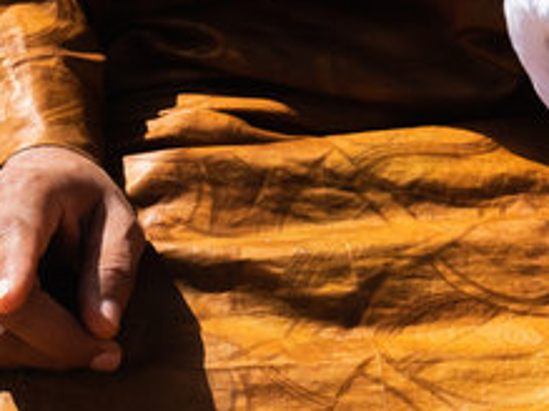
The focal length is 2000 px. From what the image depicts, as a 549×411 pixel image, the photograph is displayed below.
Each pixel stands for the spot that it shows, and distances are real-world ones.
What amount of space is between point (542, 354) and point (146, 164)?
496 millimetres

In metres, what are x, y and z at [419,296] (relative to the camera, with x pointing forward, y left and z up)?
(2.07, -0.15, -0.09)

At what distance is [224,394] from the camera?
6.58 ft

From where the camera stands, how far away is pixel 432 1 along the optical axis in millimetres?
2294

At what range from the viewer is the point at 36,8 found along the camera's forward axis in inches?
89.0

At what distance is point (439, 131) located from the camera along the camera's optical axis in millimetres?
2262

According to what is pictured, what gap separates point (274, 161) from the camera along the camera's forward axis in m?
2.20

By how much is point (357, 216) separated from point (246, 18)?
0.99 feet

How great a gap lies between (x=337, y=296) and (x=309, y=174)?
0.18 metres

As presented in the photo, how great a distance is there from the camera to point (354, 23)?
7.64ft

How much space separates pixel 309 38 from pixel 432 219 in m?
0.29

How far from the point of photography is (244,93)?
7.64 ft

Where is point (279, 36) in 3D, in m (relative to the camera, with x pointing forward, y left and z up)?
(2.33, -0.01, 0.20)

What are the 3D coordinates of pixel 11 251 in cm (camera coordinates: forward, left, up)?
(196, 26, -5)

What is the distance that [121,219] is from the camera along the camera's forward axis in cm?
206

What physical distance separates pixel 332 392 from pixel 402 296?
140 mm

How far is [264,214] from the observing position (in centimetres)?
218

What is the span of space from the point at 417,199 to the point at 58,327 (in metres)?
0.45
